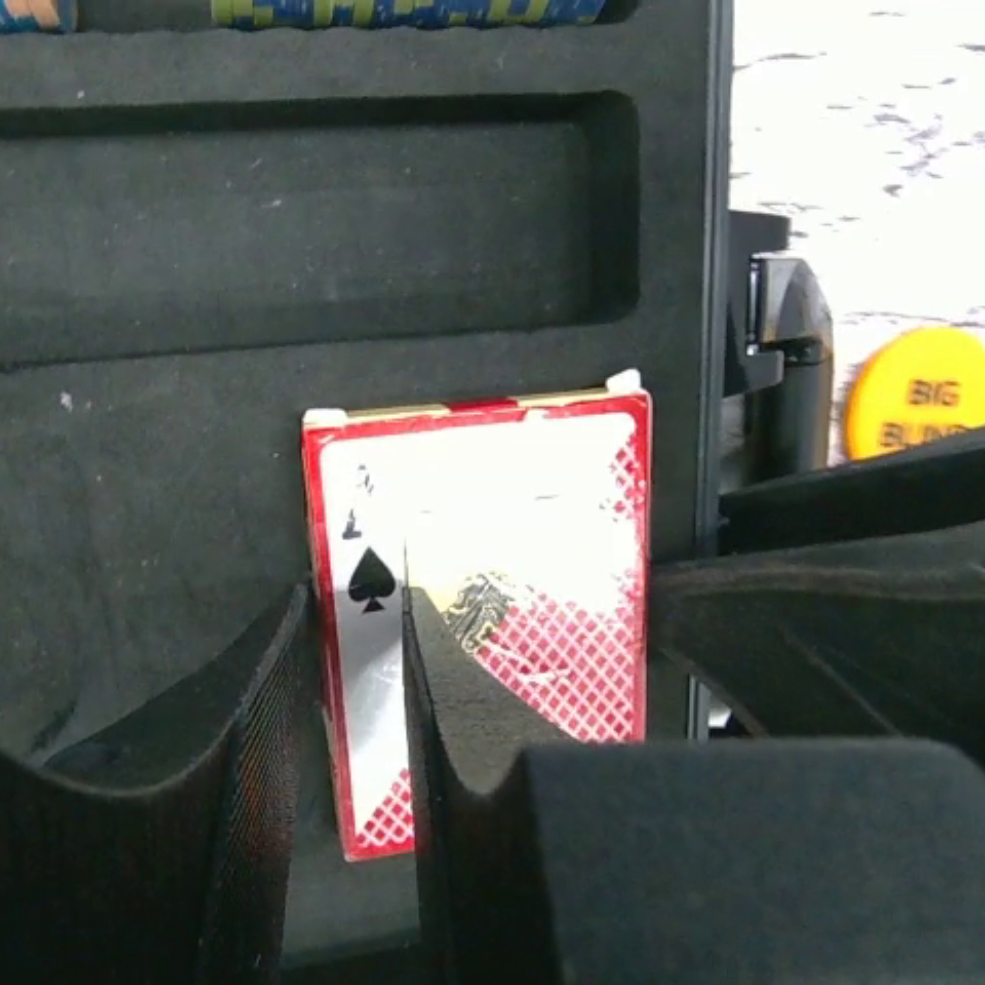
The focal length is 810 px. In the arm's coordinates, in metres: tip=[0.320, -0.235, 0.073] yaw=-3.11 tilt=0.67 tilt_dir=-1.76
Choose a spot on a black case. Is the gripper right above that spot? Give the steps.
Black case: pixel (52, 282)
Spot straight below the gripper: (354, 604)
Gap right in the picture: about -0.054 m
Gap up in the picture: about 0.059 m
Picture right, in the arm's axes = (cos(yaw), sin(yaw)) = (cos(-3.11), sin(-3.11)) = (-1.000, -0.032)
Picture up, in the arm's axes = (-sin(yaw), cos(yaw)) = (0.032, -1.000)
Move = gap right * picture right + gap up * picture up = -0.054 * (-1.000, -0.032) + 0.059 * (0.032, -1.000) = (0.056, -0.057) m
Goal = tip + move = (0.320, -0.235) + (0.056, -0.057) = (0.376, -0.292) m
Distance to move = sqrt(0.056^2 + (-0.057)^2) = 0.080 m
Lined up (within 0.02 m)? 0.080 >= 0.02, so no
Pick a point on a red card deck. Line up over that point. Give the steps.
Red card deck: pixel (503, 507)
Spot straight below the gripper: (354, 604)
Gap right in the picture: about 0.028 m
Gap up in the picture: about 0.017 m
Picture right, in the arm's axes = (cos(yaw), sin(yaw)) = (cos(-3.11), sin(-3.11)) = (-1.000, -0.032)
Picture up, in the arm's axes = (-sin(yaw), cos(yaw)) = (0.032, -1.000)
Move = gap right * picture right + gap up * picture up = 0.028 * (-1.000, -0.032) + 0.017 * (0.032, -1.000) = (-0.027, -0.018) m
Goal = tip + move = (0.320, -0.235) + (-0.027, -0.018) = (0.293, -0.253) m
Distance to move = sqrt((-0.027)^2 + (-0.018)^2) = 0.032 m
Lined up already (within 0.02 m)? 0.032 >= 0.02, so no
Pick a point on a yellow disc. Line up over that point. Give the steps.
Yellow disc: pixel (928, 388)
Spot straight below the gripper: (354, 604)
Gap right in the picture: about 0.172 m
Gap up in the picture: about 0.033 m
Picture right, in the arm's axes = (cos(yaw), sin(yaw)) = (cos(-3.11), sin(-3.11)) = (-1.000, -0.032)
Picture up, in the arm's axes = (-sin(yaw), cos(yaw)) = (0.032, -1.000)
Move = gap right * picture right + gap up * picture up = 0.172 * (-1.000, -0.032) + 0.033 * (0.032, -1.000) = (-0.171, -0.039) m
Goal = tip + move = (0.320, -0.235) + (-0.171, -0.039) = (0.149, -0.274) m
Distance to move = sqrt((-0.171)^2 + (-0.039)^2) = 0.175 m
Lined up already (within 0.02 m)? 0.175 >= 0.02, so no
